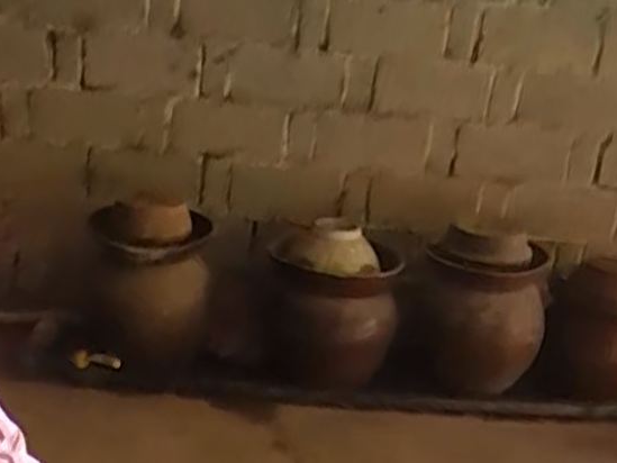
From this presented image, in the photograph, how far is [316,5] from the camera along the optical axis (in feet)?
6.310

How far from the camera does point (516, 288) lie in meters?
1.507

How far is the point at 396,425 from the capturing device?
1.557 m

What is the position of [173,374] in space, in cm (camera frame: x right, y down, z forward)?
(-30.6, 32.5, 182.9)

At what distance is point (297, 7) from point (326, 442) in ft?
3.407

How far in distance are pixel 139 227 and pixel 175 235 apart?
7.6 cm

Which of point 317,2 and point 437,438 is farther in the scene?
point 317,2

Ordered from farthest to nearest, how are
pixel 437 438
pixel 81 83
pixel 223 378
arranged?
1. pixel 81 83
2. pixel 223 378
3. pixel 437 438

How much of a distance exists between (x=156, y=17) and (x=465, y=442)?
114.4cm

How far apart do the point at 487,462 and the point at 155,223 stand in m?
0.779

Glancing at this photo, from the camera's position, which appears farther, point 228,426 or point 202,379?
point 202,379

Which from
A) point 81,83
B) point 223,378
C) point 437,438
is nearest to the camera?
point 437,438

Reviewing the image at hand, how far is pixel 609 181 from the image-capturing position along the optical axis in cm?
178.6

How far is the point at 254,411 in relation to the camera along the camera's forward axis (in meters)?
1.660

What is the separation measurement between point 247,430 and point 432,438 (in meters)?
0.347

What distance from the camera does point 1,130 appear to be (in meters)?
2.003

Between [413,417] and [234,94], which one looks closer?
[413,417]

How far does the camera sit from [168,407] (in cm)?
166.8

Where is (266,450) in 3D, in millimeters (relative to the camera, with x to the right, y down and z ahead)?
(-78, 410, 1516)

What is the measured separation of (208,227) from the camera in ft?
5.767

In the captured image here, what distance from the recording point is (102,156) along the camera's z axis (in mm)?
1974

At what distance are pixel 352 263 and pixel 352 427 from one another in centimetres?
32.8

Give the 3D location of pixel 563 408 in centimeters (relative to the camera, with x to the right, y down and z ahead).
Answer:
(52.8, 36.7, 170.1)
